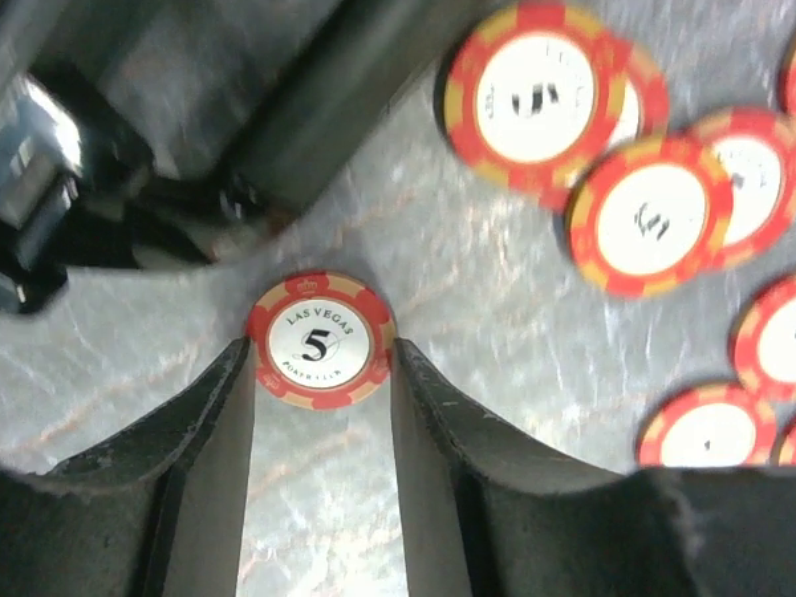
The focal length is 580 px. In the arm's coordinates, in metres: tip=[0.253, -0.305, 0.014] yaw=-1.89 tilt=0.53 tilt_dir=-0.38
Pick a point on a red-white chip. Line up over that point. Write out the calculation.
Red-white chip: at (710, 430)
Going straight down, the gripper lands at: (323, 352)
Offset right in the image ≈ 0.113 m
Offset up in the image ≈ -0.030 m
Image right, in the arm's axes = (cos(yaw), sin(yaw)) = (cos(-1.89), sin(-1.89)) = (-0.314, -0.949)
Image up, in the arm's axes = (-sin(yaw), cos(yaw)) = (0.949, -0.314)
Move = offset right × image right + offset up × image up = 0.113 × (-0.314, -0.949) + (-0.030) × (0.949, -0.314) = (-0.064, -0.098) m
New position = tip + move = (0.253, -0.305) + (-0.064, -0.098) = (0.189, -0.403) m
Length of the move = √((-0.064)² + (-0.098)²) = 0.117 m
Lined up before the move (within 0.02 m)? 0.117 ≥ 0.02, so no
